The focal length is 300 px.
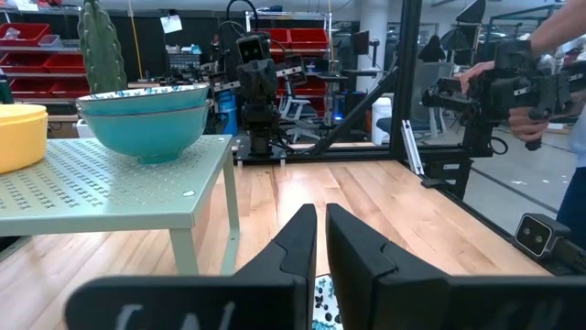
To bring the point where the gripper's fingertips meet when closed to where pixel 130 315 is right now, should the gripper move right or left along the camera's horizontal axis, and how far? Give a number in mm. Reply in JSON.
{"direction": "left", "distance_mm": 30}

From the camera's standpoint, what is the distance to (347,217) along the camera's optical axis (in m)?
0.09

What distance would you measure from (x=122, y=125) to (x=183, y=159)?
68 millimetres

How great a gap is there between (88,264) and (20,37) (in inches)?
232.19

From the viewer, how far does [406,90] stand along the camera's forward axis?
29.14 inches

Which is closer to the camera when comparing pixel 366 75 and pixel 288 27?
pixel 366 75

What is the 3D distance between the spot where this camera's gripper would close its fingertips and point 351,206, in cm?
44.1

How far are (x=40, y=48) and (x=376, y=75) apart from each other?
3.50 metres

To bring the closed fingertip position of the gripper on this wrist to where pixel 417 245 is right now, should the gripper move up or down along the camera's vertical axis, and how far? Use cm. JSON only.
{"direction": "down", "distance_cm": 9.2}

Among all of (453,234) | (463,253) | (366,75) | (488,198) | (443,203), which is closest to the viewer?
(463,253)

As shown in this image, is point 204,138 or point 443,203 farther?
point 443,203

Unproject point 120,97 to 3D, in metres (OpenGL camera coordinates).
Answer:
(-0.141, 0.057, -0.237)

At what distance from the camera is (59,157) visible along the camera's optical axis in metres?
0.31

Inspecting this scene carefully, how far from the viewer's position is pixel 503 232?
17.83 inches

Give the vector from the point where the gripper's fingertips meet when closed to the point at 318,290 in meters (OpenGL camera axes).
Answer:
(0.011, -0.093, -0.163)

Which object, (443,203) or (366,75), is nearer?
(443,203)

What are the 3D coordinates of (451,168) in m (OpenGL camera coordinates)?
(0.435, 0.000, -0.821)

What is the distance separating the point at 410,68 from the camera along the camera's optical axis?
0.72 m

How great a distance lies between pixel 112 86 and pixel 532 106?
35.00 inches

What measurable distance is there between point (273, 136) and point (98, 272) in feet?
1.70

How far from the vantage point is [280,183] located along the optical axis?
25.19 inches

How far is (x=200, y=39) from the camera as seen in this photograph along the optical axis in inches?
185.42

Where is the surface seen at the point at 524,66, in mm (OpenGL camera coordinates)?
(520, 231, -667)

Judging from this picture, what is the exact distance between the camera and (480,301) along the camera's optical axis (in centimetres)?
3.4

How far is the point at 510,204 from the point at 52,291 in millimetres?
2879

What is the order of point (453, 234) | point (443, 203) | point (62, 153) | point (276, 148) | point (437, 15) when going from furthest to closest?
point (437, 15), point (276, 148), point (443, 203), point (453, 234), point (62, 153)

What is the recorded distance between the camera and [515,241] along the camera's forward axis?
1.376ft
